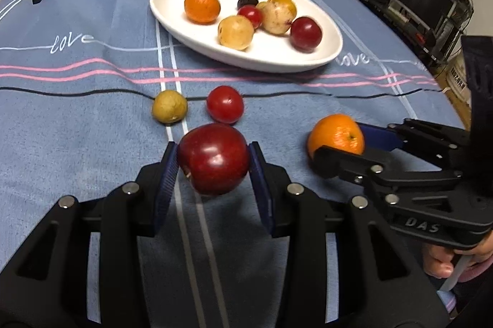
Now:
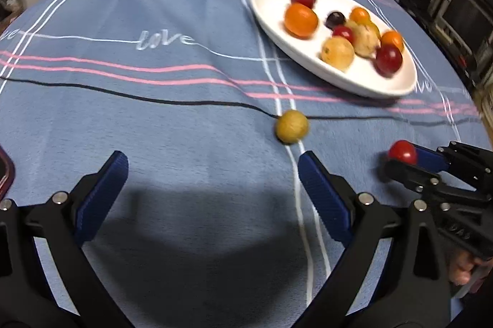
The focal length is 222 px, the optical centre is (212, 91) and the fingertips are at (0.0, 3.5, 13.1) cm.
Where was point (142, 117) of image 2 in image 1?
[43, 108]
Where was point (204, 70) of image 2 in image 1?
[95, 63]
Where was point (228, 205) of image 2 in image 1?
[101, 183]
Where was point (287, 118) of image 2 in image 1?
[159, 98]
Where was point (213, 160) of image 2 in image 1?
[94, 141]
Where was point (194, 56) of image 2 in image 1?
[88, 52]
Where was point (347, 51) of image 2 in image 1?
[240, 28]
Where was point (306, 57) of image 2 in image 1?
[193, 40]
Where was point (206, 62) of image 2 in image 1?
[97, 56]
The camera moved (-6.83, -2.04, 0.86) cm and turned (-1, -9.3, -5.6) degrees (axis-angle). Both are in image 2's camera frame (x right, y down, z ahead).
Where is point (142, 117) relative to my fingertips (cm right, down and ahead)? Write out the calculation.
Match in image 1: (43, 108)
Lens distortion: too large to triangulate
Depth by eye ≈ 16.6 cm
Right of the camera ≈ -5.4 cm
Down from the camera ≈ 2.0 cm
From the fingertips = (right, down, depth) − fingertips = (-5.4, 2.0, 16.6) − (0.0, 3.5, 13.1) = (-5.4, -1.5, 3.5) cm
Would the fingertips close on that exact spot? no
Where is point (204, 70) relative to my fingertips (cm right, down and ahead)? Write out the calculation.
Match in image 1: (95, 63)
Lens distortion: too large to triangulate
Depth by eye ≈ 19.3 cm
Right of the camera = (x − centre x) × depth / focal length = (204 − 212) × 19.3 / 222 = -0.7 cm
Down from the camera = (y − centre y) × depth / focal length = (70 − 91) × 19.3 / 222 = -1.8 cm
From the fingertips = (right, down, depth) − fingertips = (-0.7, -1.8, 19.3) − (0.0, 3.5, 13.1) = (-0.7, -5.3, 6.2) cm
Would the fingertips close on that exact spot? no
